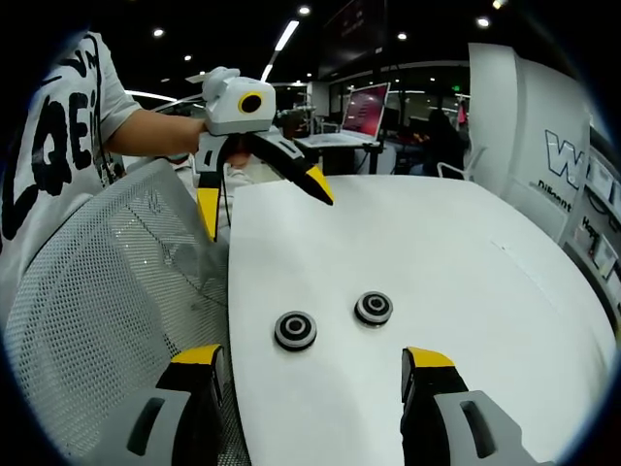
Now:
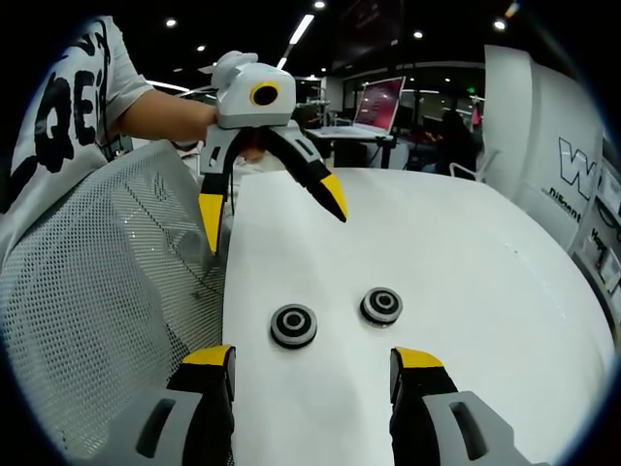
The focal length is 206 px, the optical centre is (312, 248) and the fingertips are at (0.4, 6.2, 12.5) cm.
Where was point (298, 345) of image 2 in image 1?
[300, 347]
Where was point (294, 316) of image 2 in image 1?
[296, 322]
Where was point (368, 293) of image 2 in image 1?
[361, 297]
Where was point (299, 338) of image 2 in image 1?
[301, 342]
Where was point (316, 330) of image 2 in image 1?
[316, 333]
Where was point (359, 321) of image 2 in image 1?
[354, 323]
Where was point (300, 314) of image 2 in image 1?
[301, 319]
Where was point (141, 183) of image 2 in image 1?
[139, 201]
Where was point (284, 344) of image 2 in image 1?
[288, 347]
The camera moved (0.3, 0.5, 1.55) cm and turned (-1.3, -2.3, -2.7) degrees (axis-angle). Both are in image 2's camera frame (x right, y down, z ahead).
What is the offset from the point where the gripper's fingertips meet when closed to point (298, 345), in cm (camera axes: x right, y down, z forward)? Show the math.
Same point in image 1: (300, 347)
Lens distortion: small
Corrected for the turn = (300, 347) rotated by (1.3, 2.3, 2.7) degrees = (304, 341)
Parallax in x = 304 - 298 = 6 px, too small to triangulate
Depth by eye: about 16.3 cm
Right of the camera: about -1.2 cm
Down from the camera: about 8.3 cm
Offset = (right, down, depth) - fingertips = (-1.2, 8.3, 16.3) - (0.4, 6.2, 12.5) = (-1.6, 2.1, 3.8) cm
Would the fingertips close on that exact spot? no
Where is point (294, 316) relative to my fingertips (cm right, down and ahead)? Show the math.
Same point in image 1: (296, 322)
Lens distortion: small
Corrected for the turn = (296, 322) rotated by (1.3, 2.3, 2.7) degrees = (301, 316)
Parallax in x = 301 - 294 = 7 px, too small to triangulate
Depth by eye: about 17.8 cm
Right of the camera: about -1.6 cm
Down from the camera: about 6.2 cm
Offset = (right, down, depth) - fingertips = (-1.6, 6.2, 17.8) - (0.4, 6.2, 12.5) = (-2.0, 0.0, 5.3) cm
Would the fingertips close on that exact spot? no
